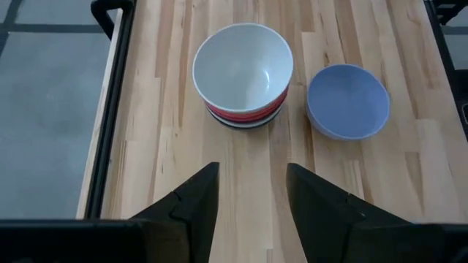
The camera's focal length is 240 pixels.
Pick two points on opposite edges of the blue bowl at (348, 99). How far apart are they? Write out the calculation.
Physical size ≈ 14.5 cm
Opposite edges: (307, 102), (389, 102)
Size in pixels = 389 - 307 = 82 px
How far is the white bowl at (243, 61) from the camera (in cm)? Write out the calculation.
Physical size ≈ 14.3 cm
Opposite edges: (211, 37), (274, 100)
Size in pixels = √((274 - 211)² + (100 - 37)²) = 89 px
Depth = focal length × physical size / size in pixels = 240 × 14.3 / 89 = 38.6 cm
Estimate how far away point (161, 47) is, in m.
0.56
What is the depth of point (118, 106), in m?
0.51
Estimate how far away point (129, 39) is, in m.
0.56
